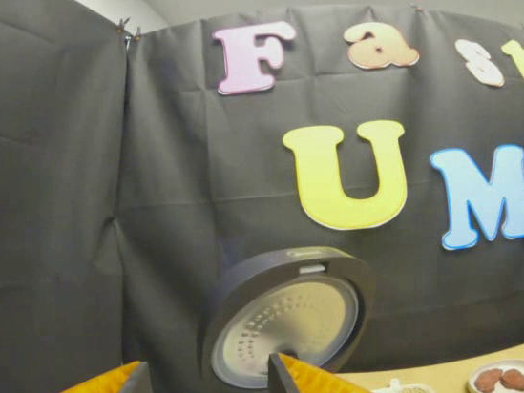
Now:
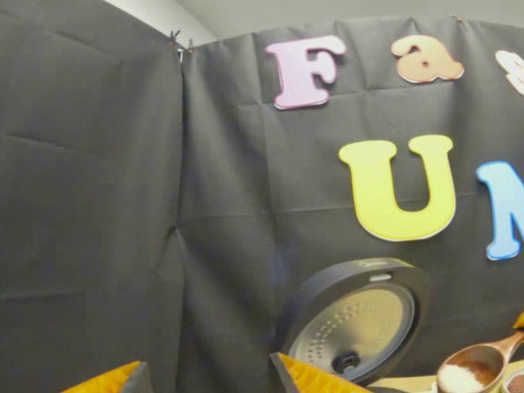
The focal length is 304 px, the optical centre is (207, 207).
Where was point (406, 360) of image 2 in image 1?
[355, 355]
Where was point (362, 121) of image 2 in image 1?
[308, 107]
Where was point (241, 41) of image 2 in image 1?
[189, 28]
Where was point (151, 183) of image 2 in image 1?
[88, 172]
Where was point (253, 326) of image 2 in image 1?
[194, 321]
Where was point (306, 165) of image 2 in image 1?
[249, 151]
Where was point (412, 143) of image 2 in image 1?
[361, 129]
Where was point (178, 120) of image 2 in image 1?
[120, 108]
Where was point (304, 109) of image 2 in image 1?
[249, 94]
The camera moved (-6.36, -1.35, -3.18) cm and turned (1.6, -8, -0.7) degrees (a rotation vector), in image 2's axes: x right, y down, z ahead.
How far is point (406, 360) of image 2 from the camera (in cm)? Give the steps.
Match in image 1: (355, 355)
Lens distortion: too large to triangulate
Depth ~ 67.9 cm
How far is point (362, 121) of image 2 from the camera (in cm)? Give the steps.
Match in image 1: (308, 107)
Lens distortion: too large to triangulate
Depth ~ 89.6 cm
